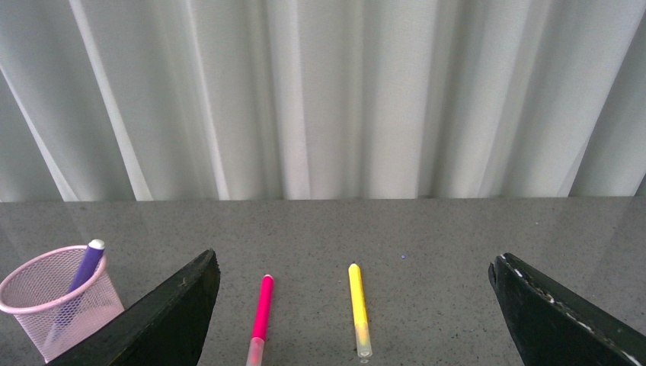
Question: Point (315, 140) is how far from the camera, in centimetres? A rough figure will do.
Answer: 53 cm.

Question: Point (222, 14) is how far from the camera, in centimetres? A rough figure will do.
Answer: 43 cm.

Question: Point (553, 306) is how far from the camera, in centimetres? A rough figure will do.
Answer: 7 cm.

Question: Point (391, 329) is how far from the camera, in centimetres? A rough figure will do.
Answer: 33 cm.

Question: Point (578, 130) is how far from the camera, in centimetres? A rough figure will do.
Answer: 50 cm.

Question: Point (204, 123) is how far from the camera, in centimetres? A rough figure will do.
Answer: 51 cm.

